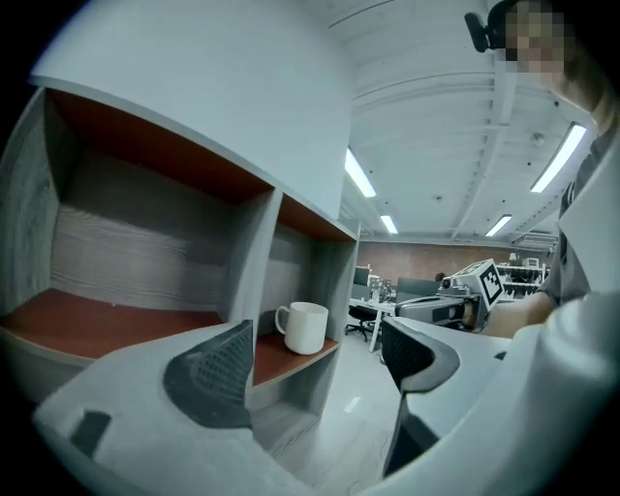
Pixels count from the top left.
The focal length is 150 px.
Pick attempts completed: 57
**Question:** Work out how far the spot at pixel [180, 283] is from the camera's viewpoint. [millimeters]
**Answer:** Approximately 188 mm.

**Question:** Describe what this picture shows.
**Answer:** A gripper with dark textured pads faces a grey shelving unit with reddish surfaces holding a white mug, with an office-like room and part of a person in the background.

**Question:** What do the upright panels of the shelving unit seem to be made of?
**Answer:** They seem to be made of grey wood or a wood-grain board.

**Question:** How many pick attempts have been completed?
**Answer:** 57 pick attempts have been completed.

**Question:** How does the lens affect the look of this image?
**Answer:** The image has a wide fisheye distortion, with dark corners around a rounded view.

